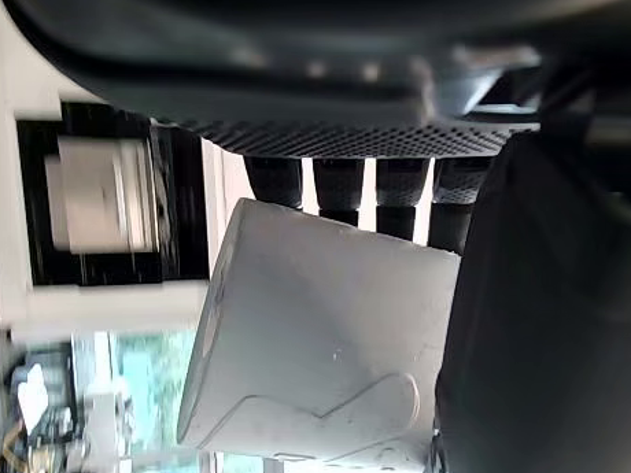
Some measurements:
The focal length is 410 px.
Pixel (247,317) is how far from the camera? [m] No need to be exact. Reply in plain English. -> 0.09 metres.
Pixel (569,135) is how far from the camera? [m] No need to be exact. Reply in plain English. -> 0.05 metres.
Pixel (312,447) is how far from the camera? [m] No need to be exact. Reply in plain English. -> 0.09 metres.
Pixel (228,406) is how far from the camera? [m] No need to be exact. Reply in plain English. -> 0.09 metres.
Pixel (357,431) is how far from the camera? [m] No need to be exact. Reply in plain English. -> 0.09 metres.
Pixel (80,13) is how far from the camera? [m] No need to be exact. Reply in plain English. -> 0.05 metres.
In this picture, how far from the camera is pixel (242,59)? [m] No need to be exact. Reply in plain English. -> Estimated at 0.05 metres.
